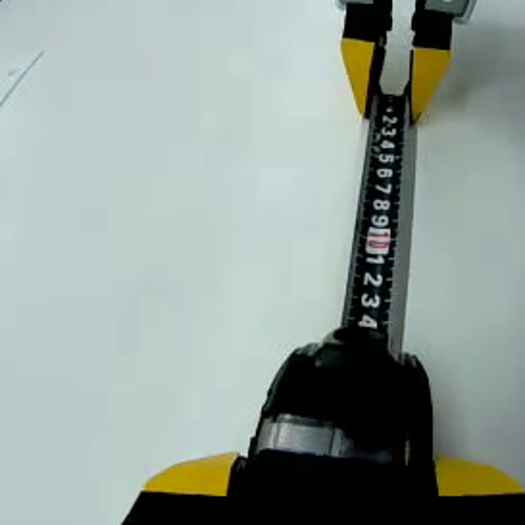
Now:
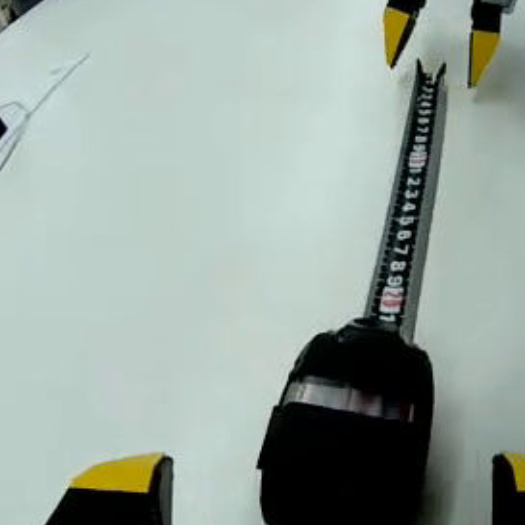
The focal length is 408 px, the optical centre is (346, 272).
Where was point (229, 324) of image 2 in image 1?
[205, 330]
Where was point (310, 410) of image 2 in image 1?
[287, 457]
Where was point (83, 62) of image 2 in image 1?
[39, 64]
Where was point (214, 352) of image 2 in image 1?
[192, 364]
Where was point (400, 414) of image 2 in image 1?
[394, 456]
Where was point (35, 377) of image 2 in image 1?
[17, 406]
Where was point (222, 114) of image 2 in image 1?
[180, 101]
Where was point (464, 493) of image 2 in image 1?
hidden
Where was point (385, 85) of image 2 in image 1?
hidden
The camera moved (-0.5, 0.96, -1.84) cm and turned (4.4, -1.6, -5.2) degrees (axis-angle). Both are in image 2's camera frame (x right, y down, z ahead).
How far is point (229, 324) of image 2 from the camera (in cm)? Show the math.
Same point in image 1: (205, 330)
Lens distortion: too large to triangulate
Depth by eye ≈ 20.4 cm
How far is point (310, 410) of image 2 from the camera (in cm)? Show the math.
Same point in image 1: (287, 457)
Lens distortion: too large to triangulate
Depth by eye ≈ 9.6 cm
